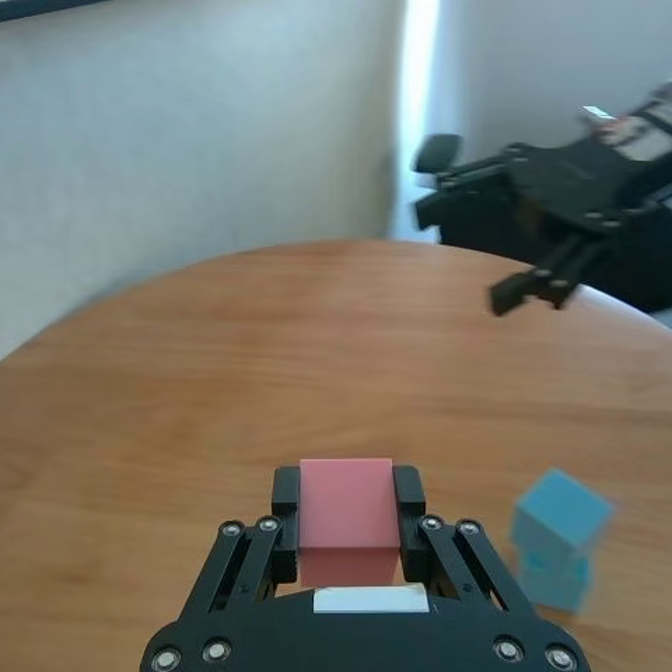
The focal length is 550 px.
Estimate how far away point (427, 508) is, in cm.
31.8
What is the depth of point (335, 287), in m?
0.512
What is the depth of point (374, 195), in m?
1.241
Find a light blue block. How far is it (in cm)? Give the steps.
Position in the image: (560, 518)
Endpoints: (535, 556), (580, 484)
Size in pixels = sqrt((580 - 535)**2 + (556 - 484)**2) = 85 px
True size ~ 3.9 cm
Distance from the camera = focal length * true size / size in pixels = 550 * 3.9 / 85 = 25.2 cm
